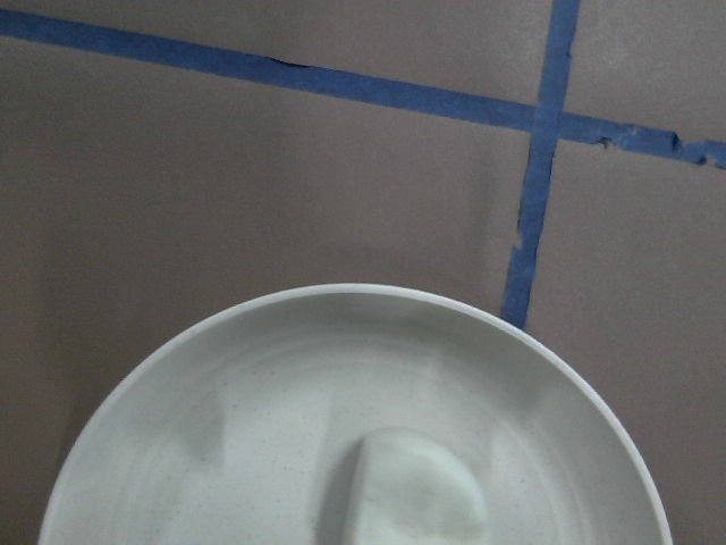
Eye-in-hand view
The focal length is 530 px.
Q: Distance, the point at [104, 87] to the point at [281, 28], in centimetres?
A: The distance is about 6.9 cm.
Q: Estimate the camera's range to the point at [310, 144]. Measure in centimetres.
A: I'd estimate 19.3 cm.
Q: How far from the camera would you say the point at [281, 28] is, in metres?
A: Estimated at 0.194 m.
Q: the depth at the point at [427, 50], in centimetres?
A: 19.3 cm or so.
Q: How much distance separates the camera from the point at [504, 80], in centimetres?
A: Close to 19.3 cm.
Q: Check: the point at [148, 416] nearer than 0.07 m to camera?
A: no
